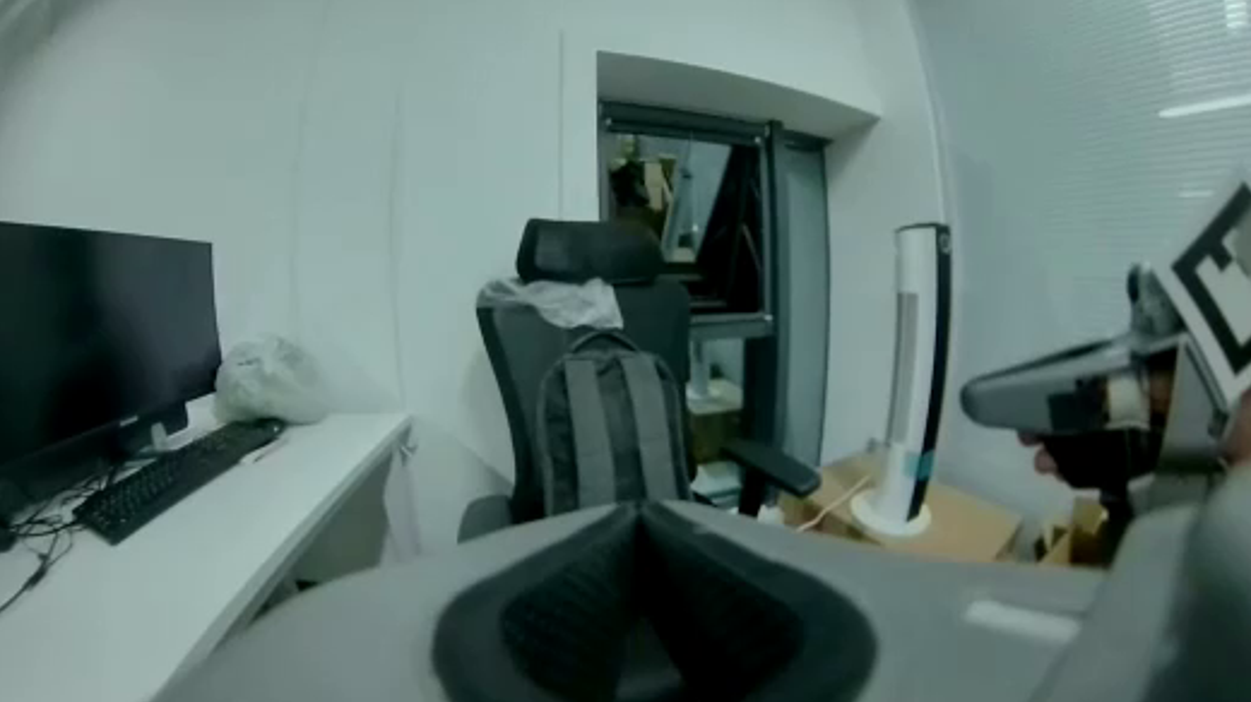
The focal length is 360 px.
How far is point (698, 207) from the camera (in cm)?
202.1
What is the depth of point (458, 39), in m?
0.940
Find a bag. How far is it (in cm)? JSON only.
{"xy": [607, 402], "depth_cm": 66.4}
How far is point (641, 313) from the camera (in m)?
0.965
